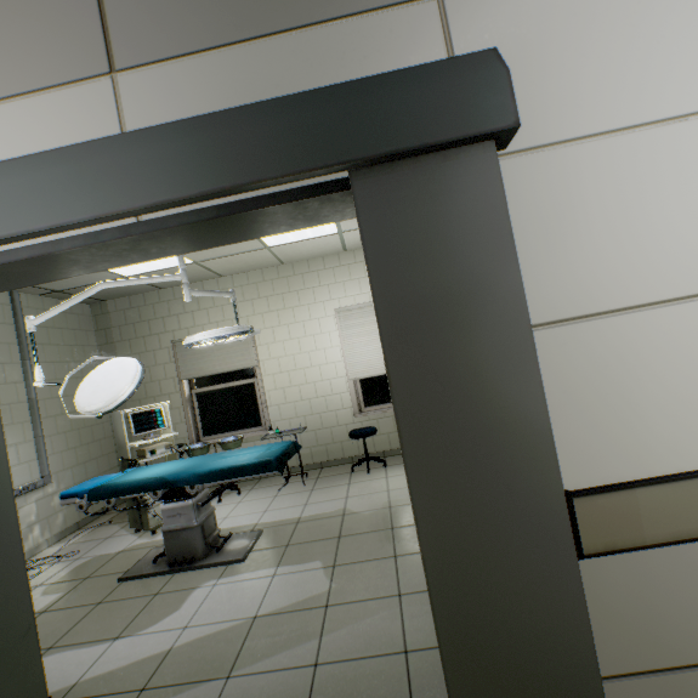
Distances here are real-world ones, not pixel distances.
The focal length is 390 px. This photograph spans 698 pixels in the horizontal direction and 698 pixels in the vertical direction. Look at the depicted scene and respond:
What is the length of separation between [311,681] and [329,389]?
4287mm

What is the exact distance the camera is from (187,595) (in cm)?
310

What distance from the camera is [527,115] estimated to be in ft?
3.66

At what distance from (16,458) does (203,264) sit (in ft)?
10.7

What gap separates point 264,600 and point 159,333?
15.7ft

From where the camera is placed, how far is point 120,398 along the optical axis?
3286 mm

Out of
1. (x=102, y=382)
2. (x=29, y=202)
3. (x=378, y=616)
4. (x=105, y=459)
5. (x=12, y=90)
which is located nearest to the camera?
(x=29, y=202)

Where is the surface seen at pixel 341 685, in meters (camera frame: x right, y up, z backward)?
(-0.04, -1.71, -1.96)

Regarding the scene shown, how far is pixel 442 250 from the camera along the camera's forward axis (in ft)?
3.44

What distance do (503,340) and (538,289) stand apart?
21 centimetres

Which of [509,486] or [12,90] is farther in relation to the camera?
[12,90]

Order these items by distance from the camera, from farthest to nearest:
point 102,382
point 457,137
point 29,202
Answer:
point 102,382, point 29,202, point 457,137

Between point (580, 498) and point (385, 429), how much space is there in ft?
16.8

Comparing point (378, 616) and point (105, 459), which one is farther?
point (105, 459)

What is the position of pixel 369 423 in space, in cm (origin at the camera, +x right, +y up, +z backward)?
(32, -117, -611)

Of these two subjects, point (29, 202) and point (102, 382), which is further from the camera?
point (102, 382)

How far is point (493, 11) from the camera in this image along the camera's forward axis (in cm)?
113

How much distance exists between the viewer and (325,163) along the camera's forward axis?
102 cm

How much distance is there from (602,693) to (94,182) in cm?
191

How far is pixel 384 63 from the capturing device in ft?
3.75

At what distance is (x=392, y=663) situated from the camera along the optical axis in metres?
2.04

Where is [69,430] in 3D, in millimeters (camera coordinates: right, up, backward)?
(-3974, -1160, -5527)

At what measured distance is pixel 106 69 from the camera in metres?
1.20
